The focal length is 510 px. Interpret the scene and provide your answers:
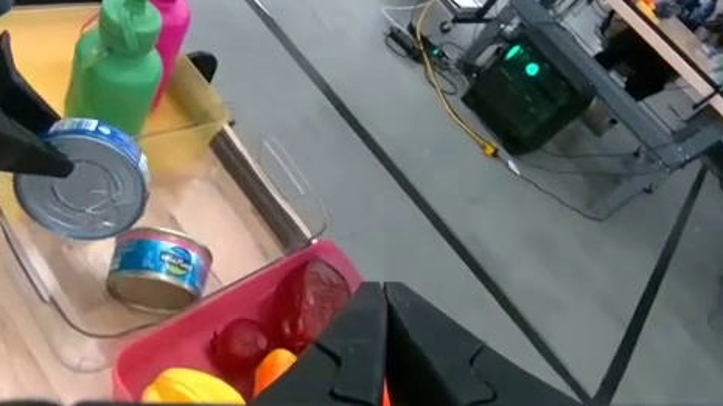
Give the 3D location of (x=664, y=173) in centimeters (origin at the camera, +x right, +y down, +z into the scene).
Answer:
(163.3, -15.8, 280.6)

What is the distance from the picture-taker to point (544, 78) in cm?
274.5

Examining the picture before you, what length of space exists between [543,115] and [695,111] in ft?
2.351

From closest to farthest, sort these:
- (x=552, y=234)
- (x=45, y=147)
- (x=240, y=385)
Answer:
(x=45, y=147) → (x=240, y=385) → (x=552, y=234)

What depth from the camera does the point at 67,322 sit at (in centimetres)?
41.2

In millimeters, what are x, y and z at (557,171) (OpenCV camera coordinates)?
(1183, -187, 3129)

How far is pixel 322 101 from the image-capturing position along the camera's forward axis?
2268 millimetres

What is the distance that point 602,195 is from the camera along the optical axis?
3.286 m

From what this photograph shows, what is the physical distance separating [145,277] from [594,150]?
359.1 cm

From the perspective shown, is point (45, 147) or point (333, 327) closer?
point (333, 327)

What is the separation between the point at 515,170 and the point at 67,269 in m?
2.680

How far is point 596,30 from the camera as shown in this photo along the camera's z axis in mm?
3025

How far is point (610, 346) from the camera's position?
2.388 metres

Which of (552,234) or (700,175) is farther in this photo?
(700,175)

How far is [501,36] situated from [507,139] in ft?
2.057

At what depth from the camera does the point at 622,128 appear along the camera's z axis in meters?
3.679

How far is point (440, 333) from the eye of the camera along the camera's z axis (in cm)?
7.9

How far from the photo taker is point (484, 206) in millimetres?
2486

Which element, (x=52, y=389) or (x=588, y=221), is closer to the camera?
(x=52, y=389)

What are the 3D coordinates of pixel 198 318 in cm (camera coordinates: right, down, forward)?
(-13.8, 9.7, 41.6)

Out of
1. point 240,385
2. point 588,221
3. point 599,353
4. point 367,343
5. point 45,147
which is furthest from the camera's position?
point 588,221

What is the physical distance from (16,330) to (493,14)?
11.317 feet

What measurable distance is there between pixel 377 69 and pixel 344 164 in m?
0.805
